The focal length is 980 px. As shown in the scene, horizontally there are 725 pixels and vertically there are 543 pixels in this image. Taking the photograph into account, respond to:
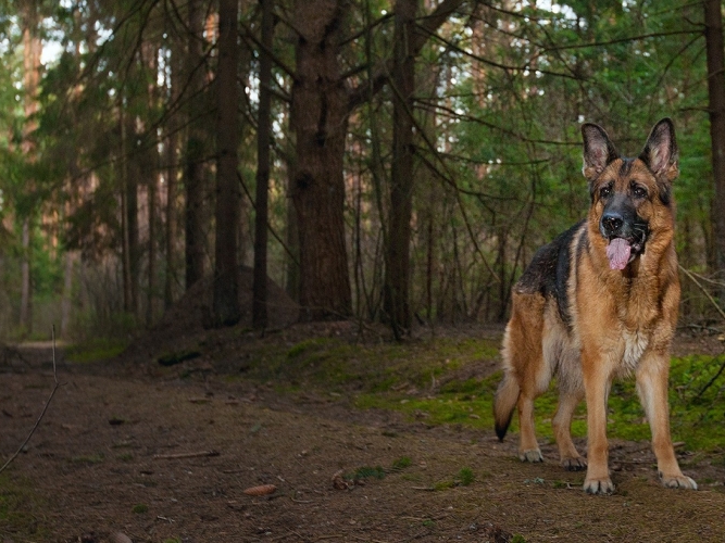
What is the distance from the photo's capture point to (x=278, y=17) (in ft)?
51.5

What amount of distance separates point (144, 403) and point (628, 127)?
7654 millimetres

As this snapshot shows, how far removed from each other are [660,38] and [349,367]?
24.6 feet

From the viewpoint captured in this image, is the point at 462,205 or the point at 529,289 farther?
the point at 462,205

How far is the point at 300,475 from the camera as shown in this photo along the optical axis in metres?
6.91

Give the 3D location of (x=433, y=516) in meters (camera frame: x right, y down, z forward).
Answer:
(0.40, 1.37, 5.47)

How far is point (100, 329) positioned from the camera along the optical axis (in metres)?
29.4

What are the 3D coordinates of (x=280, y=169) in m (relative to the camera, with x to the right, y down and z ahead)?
(-1.86, -2.33, 22.64)

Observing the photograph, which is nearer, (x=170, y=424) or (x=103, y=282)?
(x=170, y=424)

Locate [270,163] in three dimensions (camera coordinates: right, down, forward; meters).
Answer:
(-1.83, -2.15, 19.63)

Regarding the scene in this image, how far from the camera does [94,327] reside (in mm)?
30024

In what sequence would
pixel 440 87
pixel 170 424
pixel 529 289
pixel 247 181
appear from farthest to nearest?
pixel 247 181, pixel 440 87, pixel 170 424, pixel 529 289

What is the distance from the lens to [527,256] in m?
17.6

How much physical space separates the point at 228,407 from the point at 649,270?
18.8 ft

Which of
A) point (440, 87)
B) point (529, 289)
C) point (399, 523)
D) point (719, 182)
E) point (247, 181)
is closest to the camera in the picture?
point (399, 523)

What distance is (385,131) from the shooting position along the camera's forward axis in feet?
50.7

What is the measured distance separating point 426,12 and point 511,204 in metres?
4.26

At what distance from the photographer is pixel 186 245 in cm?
2433

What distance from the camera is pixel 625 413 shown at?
31.3 ft

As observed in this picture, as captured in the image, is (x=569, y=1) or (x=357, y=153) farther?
(x=357, y=153)

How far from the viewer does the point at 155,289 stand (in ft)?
87.4

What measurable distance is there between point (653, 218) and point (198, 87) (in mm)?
16975

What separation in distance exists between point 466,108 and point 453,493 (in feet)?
38.8
